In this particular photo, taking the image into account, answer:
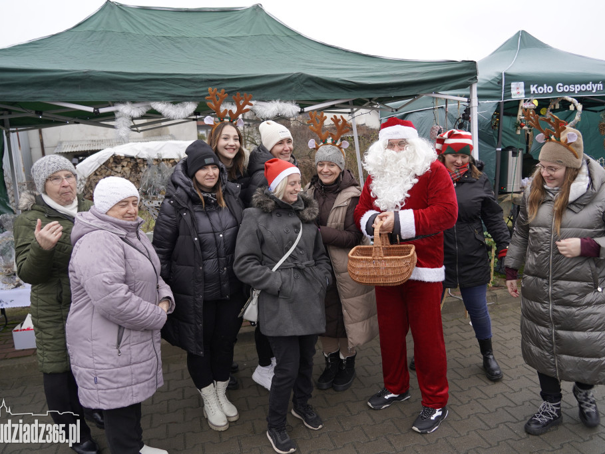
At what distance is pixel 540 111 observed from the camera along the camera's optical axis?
739 centimetres

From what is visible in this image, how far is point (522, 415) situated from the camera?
302cm

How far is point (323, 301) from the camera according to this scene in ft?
9.19

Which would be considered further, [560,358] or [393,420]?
[393,420]

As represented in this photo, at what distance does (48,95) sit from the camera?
350 centimetres

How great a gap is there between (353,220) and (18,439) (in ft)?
9.51

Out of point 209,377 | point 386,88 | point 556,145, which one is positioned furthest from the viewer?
point 386,88

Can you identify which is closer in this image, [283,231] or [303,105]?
[283,231]

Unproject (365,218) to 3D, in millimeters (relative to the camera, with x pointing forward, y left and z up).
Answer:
(2893, -439, 58)

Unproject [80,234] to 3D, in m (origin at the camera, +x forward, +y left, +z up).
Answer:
(2.25, 1.17, -0.04)

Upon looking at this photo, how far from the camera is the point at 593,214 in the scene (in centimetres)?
247

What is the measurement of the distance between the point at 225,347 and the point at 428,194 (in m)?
1.80

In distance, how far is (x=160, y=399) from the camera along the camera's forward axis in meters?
3.60

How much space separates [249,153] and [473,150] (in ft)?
8.35

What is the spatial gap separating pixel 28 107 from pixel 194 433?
408 centimetres

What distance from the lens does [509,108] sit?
7514 millimetres

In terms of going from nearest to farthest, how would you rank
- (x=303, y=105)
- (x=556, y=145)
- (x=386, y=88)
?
(x=556, y=145)
(x=386, y=88)
(x=303, y=105)

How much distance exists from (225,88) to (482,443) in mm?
3471

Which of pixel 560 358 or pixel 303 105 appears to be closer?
pixel 560 358

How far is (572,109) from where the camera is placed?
7313mm

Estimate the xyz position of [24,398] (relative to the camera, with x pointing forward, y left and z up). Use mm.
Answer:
(3692, 2400, -1480)

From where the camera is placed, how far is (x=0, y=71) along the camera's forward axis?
3.35m

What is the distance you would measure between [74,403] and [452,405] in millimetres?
2666
